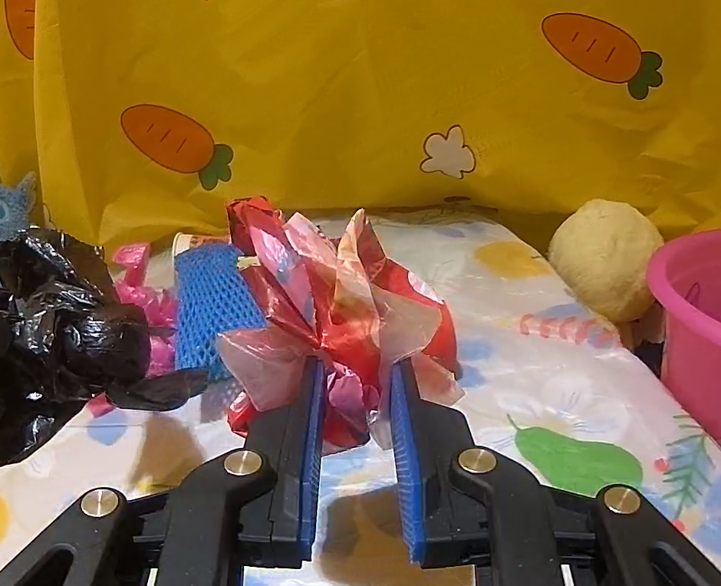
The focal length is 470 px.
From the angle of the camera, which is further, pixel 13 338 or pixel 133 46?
pixel 133 46

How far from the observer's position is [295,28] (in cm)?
43.4

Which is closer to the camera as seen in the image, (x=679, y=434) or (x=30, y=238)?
(x=30, y=238)

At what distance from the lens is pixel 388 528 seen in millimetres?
228

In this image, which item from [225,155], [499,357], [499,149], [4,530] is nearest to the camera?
[4,530]

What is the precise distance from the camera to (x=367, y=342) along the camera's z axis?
0.11m

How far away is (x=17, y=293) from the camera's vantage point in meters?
0.18

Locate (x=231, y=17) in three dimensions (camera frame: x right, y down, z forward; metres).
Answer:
(-0.148, -0.313, 0.461)

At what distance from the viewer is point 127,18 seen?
0.48 metres

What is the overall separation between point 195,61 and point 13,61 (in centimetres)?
27.4

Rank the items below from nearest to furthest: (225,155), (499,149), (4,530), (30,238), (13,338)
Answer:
(13,338) < (30,238) < (4,530) < (499,149) < (225,155)

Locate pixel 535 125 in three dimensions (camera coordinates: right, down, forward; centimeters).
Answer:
(21.8, -20.4, 53.1)

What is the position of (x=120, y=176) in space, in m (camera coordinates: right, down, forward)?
(-0.317, -0.148, 0.552)

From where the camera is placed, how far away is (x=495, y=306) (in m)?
0.41

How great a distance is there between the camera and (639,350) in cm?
51.1

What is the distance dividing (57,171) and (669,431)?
659mm

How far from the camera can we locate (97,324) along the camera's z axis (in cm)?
16.7

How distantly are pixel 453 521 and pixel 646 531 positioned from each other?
0.110ft

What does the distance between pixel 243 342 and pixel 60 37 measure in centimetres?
50.7

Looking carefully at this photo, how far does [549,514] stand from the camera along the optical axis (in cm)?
7.0

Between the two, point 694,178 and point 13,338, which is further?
point 694,178

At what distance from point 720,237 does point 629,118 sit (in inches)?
10.67
